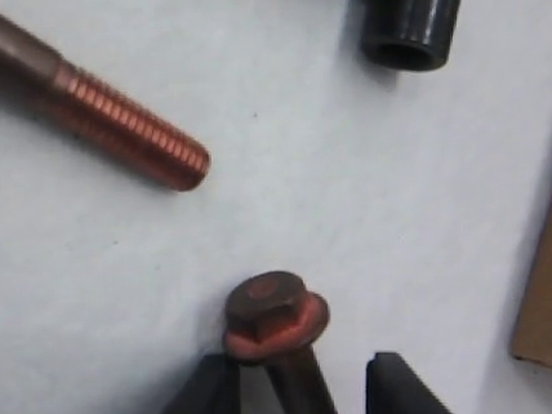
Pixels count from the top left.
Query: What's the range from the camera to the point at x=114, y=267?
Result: In this image, the depth of the point at x=114, y=267 is roughly 4.3 inches.
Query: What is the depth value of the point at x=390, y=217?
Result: Along the camera's viewing axis, the point at x=390, y=217 is 5.4 inches out.
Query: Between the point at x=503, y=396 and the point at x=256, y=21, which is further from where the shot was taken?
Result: Of the pair the point at x=256, y=21 and the point at x=503, y=396, the one farther out is the point at x=503, y=396.
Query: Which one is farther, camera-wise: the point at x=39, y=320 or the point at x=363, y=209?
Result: Of the point at x=39, y=320 and the point at x=363, y=209, the more remote from the camera is the point at x=363, y=209.
